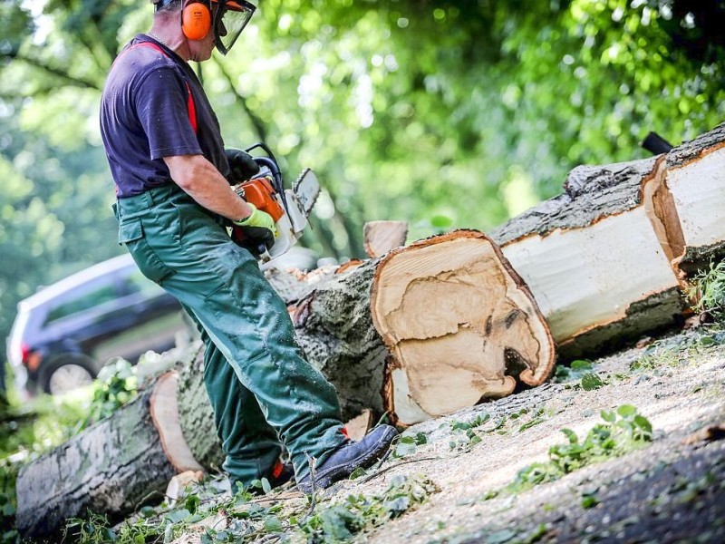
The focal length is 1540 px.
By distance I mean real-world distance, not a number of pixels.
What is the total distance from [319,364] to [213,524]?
157 centimetres

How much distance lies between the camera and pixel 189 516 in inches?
260

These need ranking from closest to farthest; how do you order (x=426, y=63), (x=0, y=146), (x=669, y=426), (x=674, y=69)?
(x=669, y=426) → (x=674, y=69) → (x=426, y=63) → (x=0, y=146)

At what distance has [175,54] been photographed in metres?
6.43

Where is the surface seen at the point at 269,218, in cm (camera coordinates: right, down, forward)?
(-41, -24, 682)

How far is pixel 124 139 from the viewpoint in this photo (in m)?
6.26

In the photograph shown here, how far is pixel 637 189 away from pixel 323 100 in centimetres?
1606

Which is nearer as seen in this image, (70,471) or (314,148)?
(70,471)

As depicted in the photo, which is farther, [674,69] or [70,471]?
[674,69]

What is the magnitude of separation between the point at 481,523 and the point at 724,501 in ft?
3.17

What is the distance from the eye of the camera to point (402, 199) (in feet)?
150

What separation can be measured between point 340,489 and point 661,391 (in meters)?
1.27

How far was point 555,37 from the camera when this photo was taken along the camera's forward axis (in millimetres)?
15344

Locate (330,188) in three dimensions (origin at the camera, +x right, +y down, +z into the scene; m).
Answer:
(-0.61, -1.60, 29.42)

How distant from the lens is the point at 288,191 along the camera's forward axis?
7414 millimetres

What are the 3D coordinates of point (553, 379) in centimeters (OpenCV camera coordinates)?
(90, 51, 728)

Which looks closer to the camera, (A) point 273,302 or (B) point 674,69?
(A) point 273,302

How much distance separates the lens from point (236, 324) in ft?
20.7

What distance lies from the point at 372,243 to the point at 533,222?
1673mm

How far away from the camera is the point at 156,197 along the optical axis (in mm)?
6301

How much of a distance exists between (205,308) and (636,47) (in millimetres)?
7002

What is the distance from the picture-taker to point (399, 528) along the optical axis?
471 cm

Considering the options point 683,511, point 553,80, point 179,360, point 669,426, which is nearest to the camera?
point 683,511
